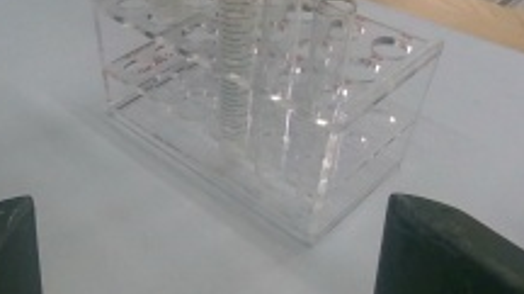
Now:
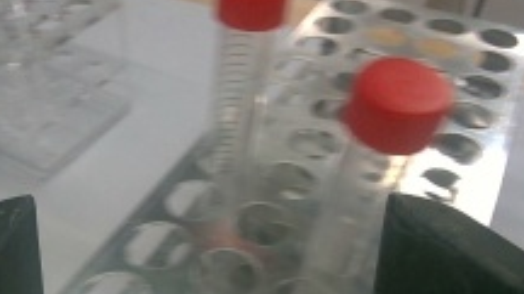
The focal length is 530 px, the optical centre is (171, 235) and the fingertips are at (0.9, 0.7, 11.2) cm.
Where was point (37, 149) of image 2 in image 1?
[305, 207]
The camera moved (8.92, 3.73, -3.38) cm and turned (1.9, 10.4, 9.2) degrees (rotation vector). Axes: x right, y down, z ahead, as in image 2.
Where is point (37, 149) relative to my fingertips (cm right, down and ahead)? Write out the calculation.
In image 1: (305, 207)
Lens distortion: small
Without the rotation = (305, 207) rotated by (-1.9, -10.4, -9.2) degrees = (202, 212)
Disparity in x = 202 - 37 = 165 px
Pixels from centre = 202 - 171 = 31 px
Depth = (focal length * move right - pixels from centre * move ahead) / disparity = (530 * 8.92 - 31 * (-3.38)) / 165 = (4727.6 - (-104.78)) / 165 = 4832.38 / 165 = 29.3 cm
Right of the camera = (x - centre x) * depth / focal length = (37 - 171) * 29.3 / 530 = -7.4 cm
Down from the camera = (y - centre y) * depth / focal length = (149 - 235) * 29.3 / 530 = -4.8 cm
From the fingertips = (right, down, depth) - fingertips = (-7.4, -4.8, 29.3) - (0.9, 0.7, 11.2) = (-8.3, -5.5, 18.1) cm
Would closing now pinch that exact spot? no
